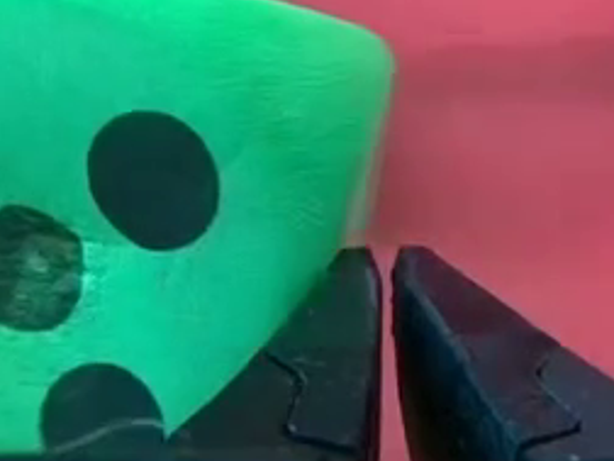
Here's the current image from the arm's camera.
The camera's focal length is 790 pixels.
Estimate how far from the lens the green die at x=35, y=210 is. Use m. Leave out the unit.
0.104
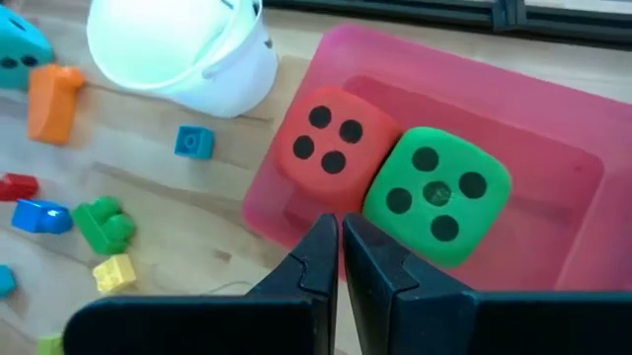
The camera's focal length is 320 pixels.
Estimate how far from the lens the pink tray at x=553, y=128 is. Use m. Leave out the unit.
0.263
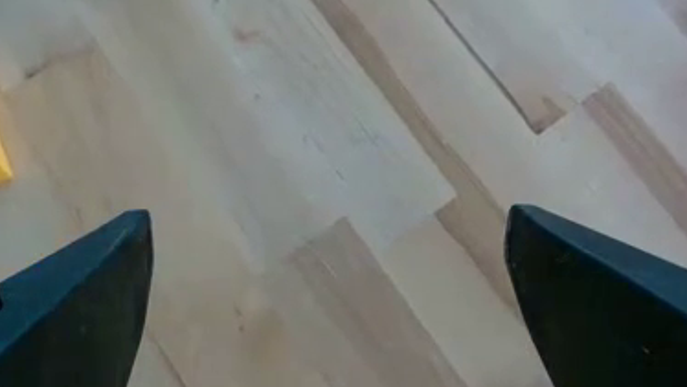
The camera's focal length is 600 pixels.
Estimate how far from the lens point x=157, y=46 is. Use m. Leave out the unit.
0.247
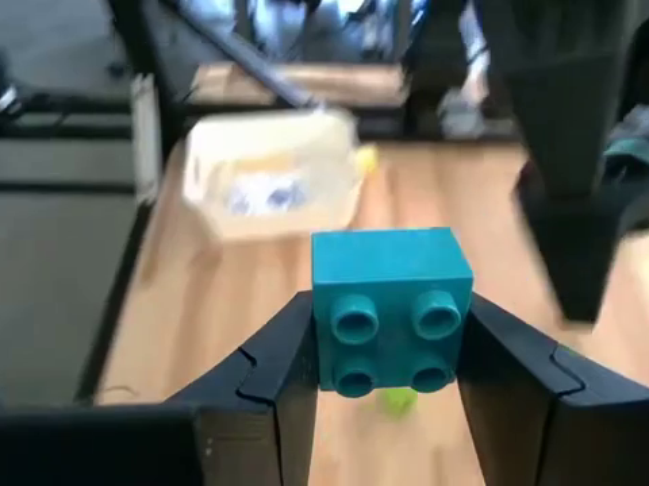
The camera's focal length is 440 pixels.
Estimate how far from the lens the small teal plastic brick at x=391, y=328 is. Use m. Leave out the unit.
0.091
